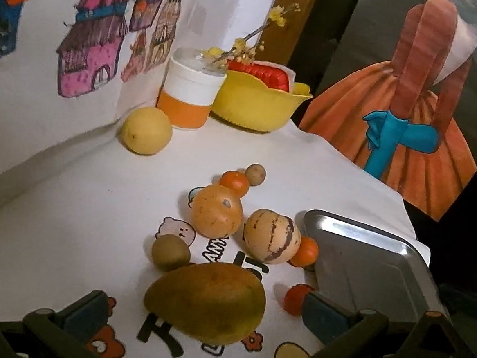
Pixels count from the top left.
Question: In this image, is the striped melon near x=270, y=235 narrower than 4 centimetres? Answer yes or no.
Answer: no

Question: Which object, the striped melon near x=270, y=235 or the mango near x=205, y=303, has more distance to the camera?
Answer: the striped melon

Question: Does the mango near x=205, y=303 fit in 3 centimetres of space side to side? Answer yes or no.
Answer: no

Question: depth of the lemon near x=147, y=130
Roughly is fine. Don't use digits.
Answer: thirty-two centimetres

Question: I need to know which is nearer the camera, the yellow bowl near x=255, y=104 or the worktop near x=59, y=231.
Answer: the worktop

